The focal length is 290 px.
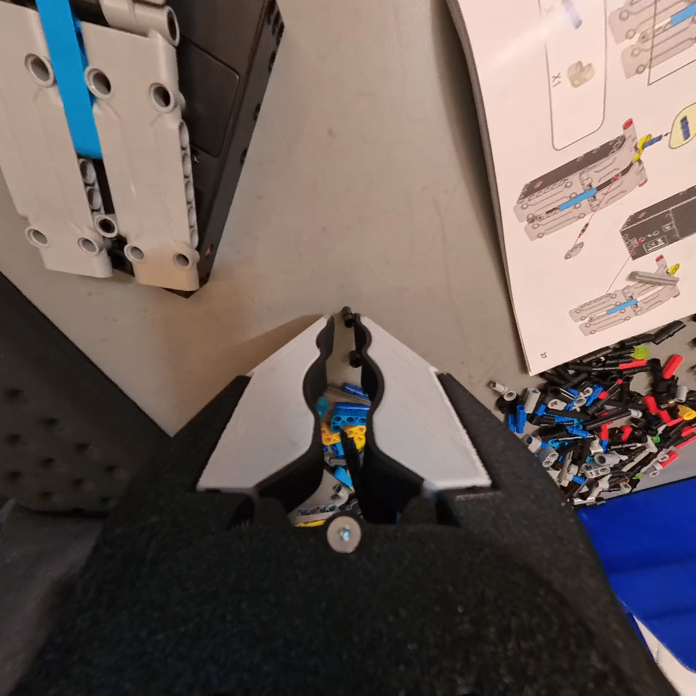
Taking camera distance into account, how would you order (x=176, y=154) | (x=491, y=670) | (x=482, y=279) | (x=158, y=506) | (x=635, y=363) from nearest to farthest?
1. (x=491, y=670)
2. (x=158, y=506)
3. (x=176, y=154)
4. (x=482, y=279)
5. (x=635, y=363)

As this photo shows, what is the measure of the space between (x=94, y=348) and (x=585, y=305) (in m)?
0.271

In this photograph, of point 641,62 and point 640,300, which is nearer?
point 641,62

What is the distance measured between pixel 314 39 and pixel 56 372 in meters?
0.193

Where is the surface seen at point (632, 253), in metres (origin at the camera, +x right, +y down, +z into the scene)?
(0.140, -0.047, 0.144)

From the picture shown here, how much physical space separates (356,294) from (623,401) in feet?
0.625

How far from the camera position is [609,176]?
123 mm

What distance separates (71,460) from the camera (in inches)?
6.83

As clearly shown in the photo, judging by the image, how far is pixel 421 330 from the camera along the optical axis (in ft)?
0.545

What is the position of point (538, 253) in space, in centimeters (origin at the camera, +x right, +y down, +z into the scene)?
(9.2, -4.6, 14.1)

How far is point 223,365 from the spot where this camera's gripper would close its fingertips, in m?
0.080

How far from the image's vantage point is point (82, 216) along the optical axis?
0.101 metres

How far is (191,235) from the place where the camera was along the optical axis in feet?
0.364

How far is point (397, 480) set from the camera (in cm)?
6.8

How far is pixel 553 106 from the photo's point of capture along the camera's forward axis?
0.350 ft

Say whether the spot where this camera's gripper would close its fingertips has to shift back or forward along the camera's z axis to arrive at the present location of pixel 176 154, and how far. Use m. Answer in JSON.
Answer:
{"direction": "back", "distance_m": 0.060}

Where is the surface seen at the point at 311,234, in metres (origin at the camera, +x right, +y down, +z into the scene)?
(-0.017, -0.054, 0.139)

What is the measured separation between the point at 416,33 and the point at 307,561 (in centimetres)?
16.2

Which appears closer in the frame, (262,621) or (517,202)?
(262,621)

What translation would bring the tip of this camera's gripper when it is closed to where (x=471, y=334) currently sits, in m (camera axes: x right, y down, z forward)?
(0.072, 0.008, 0.016)

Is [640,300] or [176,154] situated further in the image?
[640,300]

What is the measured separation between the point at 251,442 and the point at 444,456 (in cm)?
4.7

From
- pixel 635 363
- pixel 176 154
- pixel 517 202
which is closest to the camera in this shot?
pixel 176 154

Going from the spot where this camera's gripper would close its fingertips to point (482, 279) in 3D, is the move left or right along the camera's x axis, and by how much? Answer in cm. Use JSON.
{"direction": "right", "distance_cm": 7.1}

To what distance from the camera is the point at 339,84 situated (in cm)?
11.2

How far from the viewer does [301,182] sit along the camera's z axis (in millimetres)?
128

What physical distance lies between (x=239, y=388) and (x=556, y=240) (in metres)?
0.154
